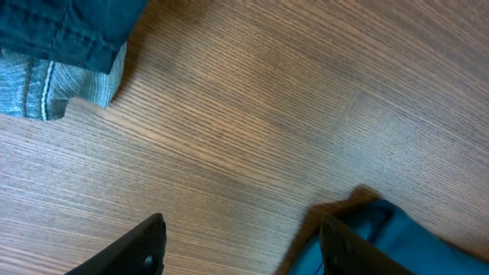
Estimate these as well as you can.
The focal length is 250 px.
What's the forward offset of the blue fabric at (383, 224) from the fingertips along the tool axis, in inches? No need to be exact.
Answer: 4 inches
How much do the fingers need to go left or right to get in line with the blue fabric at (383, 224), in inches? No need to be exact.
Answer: right by 5 inches
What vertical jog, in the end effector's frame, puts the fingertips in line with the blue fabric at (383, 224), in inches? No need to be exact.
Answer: down by 4 inches
